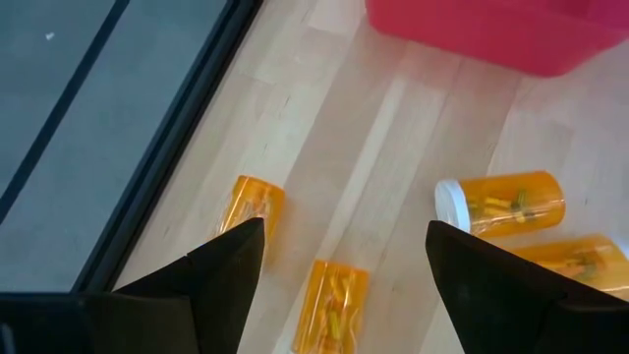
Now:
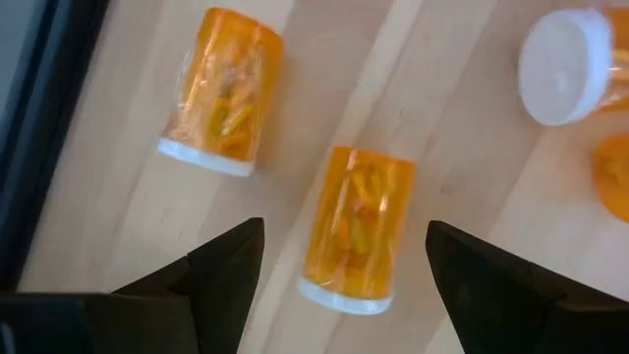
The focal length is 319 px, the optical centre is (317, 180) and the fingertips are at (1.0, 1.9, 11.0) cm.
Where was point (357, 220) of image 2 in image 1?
[330, 312]
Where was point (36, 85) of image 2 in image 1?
[125, 218]
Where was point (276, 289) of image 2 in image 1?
out of view
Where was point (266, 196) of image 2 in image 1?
[270, 293]
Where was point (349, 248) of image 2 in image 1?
[325, 334]
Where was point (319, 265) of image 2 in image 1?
[302, 343]
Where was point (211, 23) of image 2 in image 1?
[241, 184]
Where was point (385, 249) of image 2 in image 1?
[348, 334]
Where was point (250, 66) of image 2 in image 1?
[263, 208]
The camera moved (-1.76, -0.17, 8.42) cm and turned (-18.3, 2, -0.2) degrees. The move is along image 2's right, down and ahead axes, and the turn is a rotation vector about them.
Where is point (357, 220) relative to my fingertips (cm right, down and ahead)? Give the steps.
Same point in image 1: (330, 312)
Lens distortion: small
Corrected for the turn = (330, 312) rotated by (18.3, -2, 0.2) degrees = (318, 203)
Disparity in x = 318 − 357 = -39 px
Pixels from centre = 318 − 317 = 1 px
Depth = (focal length × move right − pixels from centre × move ahead) ÷ disparity = (319 × (-1.76) − 1 × 8.42) ÷ (-39) = (-561.44 − 8.42) ÷ (-39) = -569.86 ÷ (-39) = 14.6 cm
Right of the camera = (x − centre x) × depth ÷ focal length = (357 − 317) × 14.6 ÷ 319 = 1.8 cm
Down from the camera = (y − centre y) × depth ÷ focal length = (220 − 180) × 14.6 ÷ 319 = 1.8 cm
Offset = (right, down, depth) − fingertips = (1.8, 1.8, 14.6) − (1.0, 1.9, 11.0) = (0.8, -0.1, 3.6) cm
Between the fingers? no
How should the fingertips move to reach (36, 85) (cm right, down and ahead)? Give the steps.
Same point in image 1: (125, 218)
Lens distortion: small
Corrected for the turn = (125, 218) rotated by (18.3, -2, 0.2) degrees = (107, 114)
Disparity in x = 107 − 36 = 71 px
Pixels from centre = 107 − 317 = -210 px
Depth = (focal length × move right − pixels from centre × move ahead) ÷ disparity = (319 × (-1.76) − (-210) × 8.42) ÷ 71 = (-561.44 − (-1768.2)) ÷ 71 = 1206.76 ÷ 71 = 17.0 cm
Right of the camera ≈ -15.2 cm
Down from the camera ≈ -5.1 cm
Offset = (right, down, depth) − fingertips = (-15.2, -5.1, 17.0) − (1.0, 1.9, 11.0) = (-16.2, -7.0, 6.0) cm
Between the fingers? no
